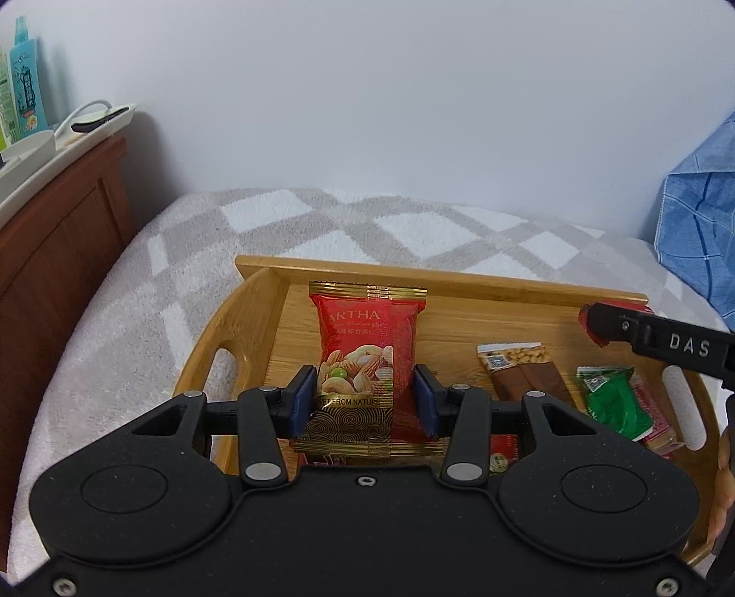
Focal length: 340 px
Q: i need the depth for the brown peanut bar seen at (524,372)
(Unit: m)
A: About 0.20 m from the camera.
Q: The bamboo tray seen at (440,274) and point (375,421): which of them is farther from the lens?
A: The farther one is the bamboo tray seen at (440,274).
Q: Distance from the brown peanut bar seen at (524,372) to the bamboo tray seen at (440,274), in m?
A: roughly 0.10 m
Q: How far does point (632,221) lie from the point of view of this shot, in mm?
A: 462 mm.
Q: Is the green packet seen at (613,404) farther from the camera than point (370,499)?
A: Yes.
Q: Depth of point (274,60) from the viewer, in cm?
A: Estimated at 33 cm.
